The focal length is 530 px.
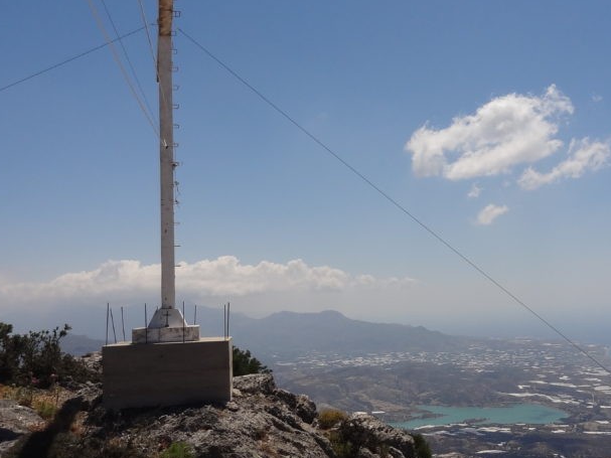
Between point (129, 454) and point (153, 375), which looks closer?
point (129, 454)

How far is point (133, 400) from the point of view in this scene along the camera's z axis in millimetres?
10630

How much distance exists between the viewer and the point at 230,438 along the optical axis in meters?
9.10

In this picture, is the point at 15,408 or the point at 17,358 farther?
the point at 17,358

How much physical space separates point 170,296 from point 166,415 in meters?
2.52

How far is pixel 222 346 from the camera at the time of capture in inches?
434

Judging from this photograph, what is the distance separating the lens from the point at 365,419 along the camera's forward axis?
1272 centimetres

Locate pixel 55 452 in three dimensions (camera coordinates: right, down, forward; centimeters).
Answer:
(-335, 302, 761)

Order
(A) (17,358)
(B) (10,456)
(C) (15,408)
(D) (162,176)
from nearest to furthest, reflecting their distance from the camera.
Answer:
(B) (10,456), (C) (15,408), (D) (162,176), (A) (17,358)

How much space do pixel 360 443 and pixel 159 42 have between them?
10.0 meters

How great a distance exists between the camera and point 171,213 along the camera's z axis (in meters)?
11.8

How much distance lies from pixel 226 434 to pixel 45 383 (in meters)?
7.58

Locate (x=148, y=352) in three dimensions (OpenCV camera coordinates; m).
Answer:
(-3.04, 2.41, 10.79)

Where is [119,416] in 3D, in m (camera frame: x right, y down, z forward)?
(-3.42, 3.46, 10.29)

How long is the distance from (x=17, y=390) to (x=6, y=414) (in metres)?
4.17

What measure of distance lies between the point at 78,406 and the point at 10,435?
262 cm

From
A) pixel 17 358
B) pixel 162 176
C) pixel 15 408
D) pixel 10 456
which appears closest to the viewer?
pixel 10 456

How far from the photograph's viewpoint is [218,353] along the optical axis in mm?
11007

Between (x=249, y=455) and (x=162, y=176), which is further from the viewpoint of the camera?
(x=162, y=176)

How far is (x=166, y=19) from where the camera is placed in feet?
39.5

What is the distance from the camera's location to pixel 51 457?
7550mm

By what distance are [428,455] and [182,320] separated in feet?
31.4

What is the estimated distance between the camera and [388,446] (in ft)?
40.5
